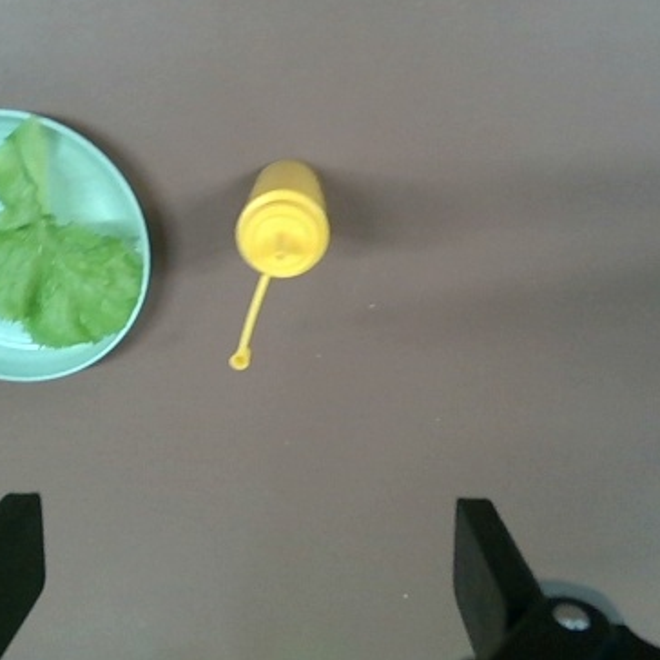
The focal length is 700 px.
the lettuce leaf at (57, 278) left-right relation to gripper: Left.
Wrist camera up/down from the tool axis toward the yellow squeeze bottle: Up.
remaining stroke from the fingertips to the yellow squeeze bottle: 20.4 cm.
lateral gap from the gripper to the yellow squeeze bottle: Right: 0.3 cm.
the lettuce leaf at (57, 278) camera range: 50.9 cm.
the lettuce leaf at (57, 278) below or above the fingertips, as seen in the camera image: Above.
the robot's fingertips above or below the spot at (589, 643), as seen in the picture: Above.
